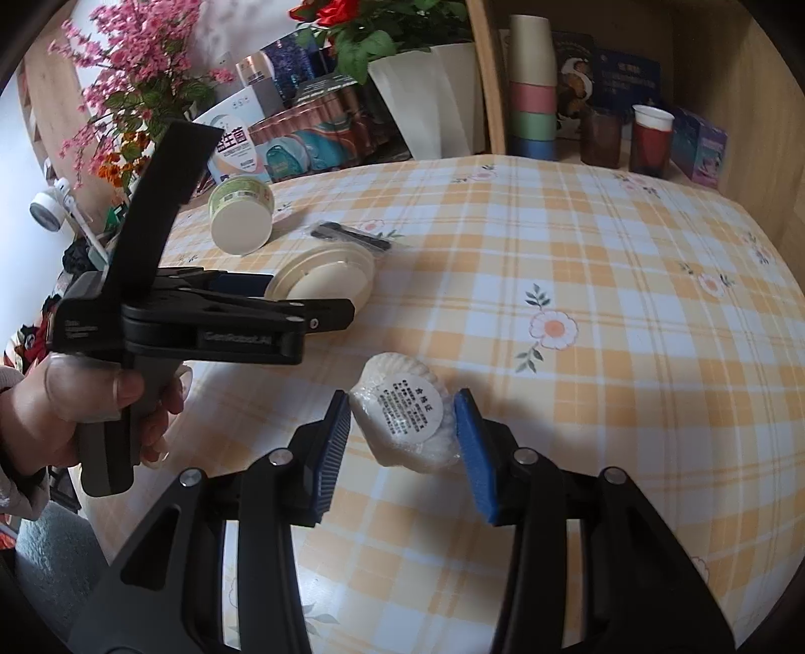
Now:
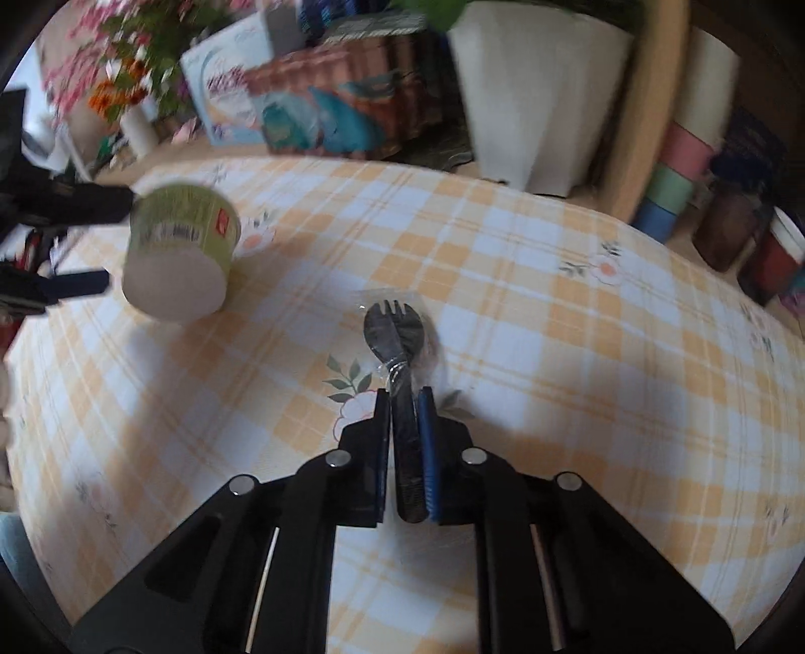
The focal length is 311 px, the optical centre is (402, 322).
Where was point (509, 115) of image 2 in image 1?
[417, 118]
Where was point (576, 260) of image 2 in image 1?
[463, 177]
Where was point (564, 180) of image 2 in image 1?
[465, 148]
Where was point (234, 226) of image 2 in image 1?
[272, 200]
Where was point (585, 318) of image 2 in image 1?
[466, 194]
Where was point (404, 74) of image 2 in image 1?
[354, 112]
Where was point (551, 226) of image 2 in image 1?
[450, 168]
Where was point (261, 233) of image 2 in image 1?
[284, 212]
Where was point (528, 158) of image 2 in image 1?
[436, 141]
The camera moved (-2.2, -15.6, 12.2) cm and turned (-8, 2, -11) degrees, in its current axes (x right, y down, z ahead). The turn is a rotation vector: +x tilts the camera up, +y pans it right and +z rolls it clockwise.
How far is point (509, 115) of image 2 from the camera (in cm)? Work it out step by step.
In image 1: (417, 118)
Lens distortion: too large to triangulate
Estimated depth ≈ 20.7 cm
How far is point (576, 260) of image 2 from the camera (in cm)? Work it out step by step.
In image 1: (463, 177)
Lens distortion: too large to triangulate
Estimated depth ≈ 18.3 cm
